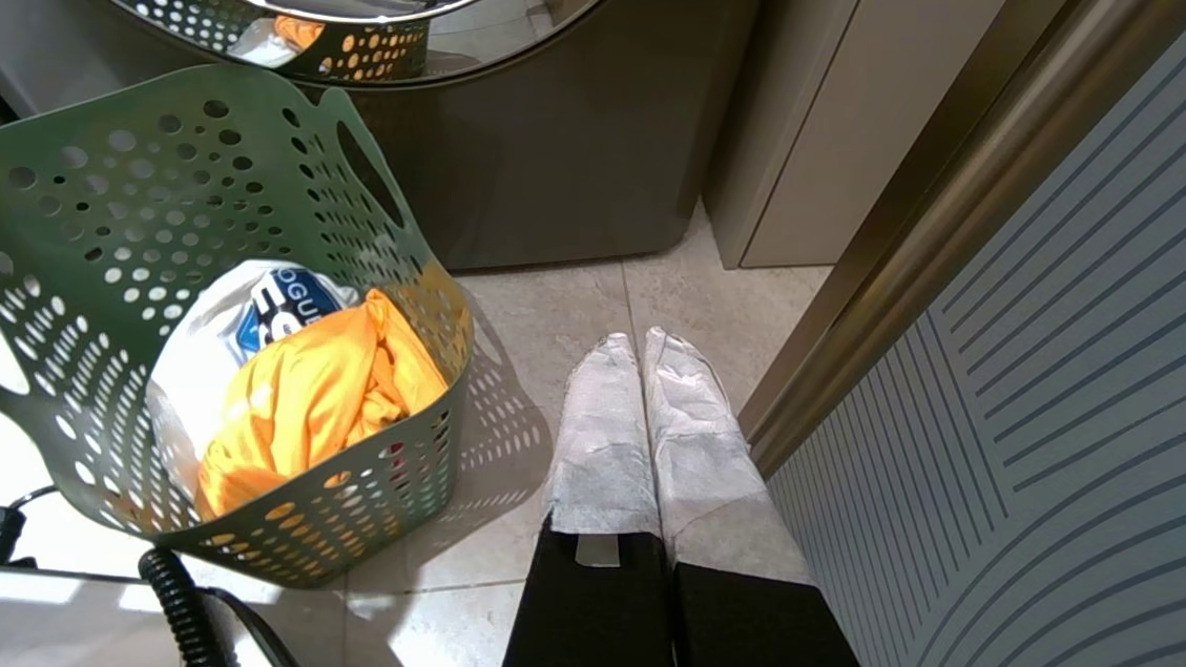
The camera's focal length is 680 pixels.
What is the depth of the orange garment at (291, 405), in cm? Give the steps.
True size ≈ 21.3 cm
Edges: (206, 451), (418, 338)
Size in the image = √((418 − 206)² + (451 − 338)²) = 240 px
Distance = focal length × true size / size in the image = 680 × 21.3 / 240 = 60.4 cm
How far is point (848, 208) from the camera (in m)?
0.825
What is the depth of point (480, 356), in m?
0.817
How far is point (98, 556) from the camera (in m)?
0.665
